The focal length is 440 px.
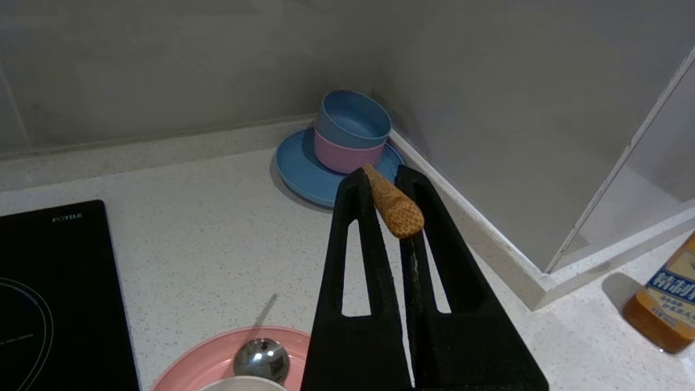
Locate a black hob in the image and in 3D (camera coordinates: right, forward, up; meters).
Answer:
(10, 320), at (-0.316, 0.408, -0.117)

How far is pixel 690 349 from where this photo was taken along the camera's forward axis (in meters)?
0.501

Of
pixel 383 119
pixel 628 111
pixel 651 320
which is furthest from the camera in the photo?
pixel 383 119

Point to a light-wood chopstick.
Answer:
(394, 208)

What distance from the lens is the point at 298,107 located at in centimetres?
72.7

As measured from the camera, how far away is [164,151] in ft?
2.051

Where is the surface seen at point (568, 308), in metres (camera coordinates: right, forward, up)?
(0.268, 0.522, -0.138)

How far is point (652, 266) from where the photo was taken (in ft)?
1.982

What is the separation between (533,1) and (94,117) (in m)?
0.548

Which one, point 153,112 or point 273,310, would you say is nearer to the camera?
point 273,310

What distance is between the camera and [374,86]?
0.757m

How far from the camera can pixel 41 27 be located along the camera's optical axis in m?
0.494

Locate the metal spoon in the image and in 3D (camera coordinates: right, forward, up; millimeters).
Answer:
[262, 361], at (-78, 395, -151)

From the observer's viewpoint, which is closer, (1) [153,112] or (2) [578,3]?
(2) [578,3]

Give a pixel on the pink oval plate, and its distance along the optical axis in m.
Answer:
(196, 367), 0.393 m

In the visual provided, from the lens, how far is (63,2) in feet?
1.605

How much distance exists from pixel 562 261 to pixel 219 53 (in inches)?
20.40

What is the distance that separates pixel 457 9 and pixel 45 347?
1.870ft

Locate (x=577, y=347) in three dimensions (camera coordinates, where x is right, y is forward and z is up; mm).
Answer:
(258, 479, -171)

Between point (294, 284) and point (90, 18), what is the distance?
386 millimetres

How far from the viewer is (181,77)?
0.604 m
